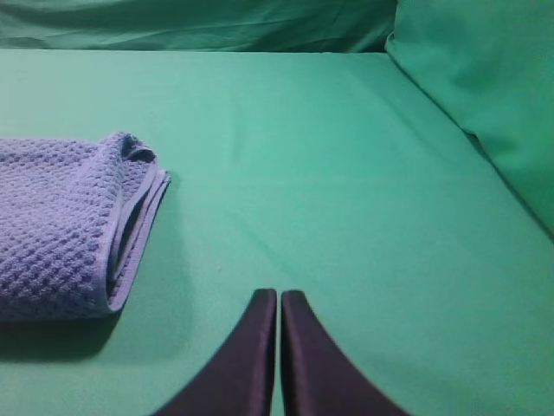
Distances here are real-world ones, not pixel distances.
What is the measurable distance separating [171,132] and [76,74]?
6.90 inches

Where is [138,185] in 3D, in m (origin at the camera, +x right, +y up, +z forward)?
(-0.093, 0.027, 0.376)

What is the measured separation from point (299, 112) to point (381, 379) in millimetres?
317

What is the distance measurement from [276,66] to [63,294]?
0.428 metres

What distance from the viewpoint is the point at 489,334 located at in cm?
30.0

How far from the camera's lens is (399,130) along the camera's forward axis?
501mm

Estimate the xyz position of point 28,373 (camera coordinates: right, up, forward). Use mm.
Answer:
(-121, -76, 268)

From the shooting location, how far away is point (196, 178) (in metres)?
0.423

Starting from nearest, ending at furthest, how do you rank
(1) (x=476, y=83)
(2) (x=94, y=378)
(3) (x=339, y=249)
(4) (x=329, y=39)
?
(2) (x=94, y=378)
(3) (x=339, y=249)
(1) (x=476, y=83)
(4) (x=329, y=39)

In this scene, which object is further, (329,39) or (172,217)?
(329,39)

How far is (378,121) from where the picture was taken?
51.3 centimetres

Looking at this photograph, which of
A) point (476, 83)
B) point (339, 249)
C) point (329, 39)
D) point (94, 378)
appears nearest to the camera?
point (94, 378)

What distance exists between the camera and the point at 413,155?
0.464 m

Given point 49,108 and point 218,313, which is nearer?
point 218,313

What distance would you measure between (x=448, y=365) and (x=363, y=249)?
0.330 ft

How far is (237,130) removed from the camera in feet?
1.604

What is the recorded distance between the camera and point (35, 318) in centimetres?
27.9

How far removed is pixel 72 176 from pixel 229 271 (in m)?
0.138

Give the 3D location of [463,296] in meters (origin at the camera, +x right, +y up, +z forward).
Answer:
(0.119, -0.045, 0.323)

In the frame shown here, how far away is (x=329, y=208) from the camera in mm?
395

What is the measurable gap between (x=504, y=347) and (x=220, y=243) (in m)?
0.184

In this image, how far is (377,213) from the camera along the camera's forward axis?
392 millimetres

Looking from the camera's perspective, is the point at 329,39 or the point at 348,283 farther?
the point at 329,39
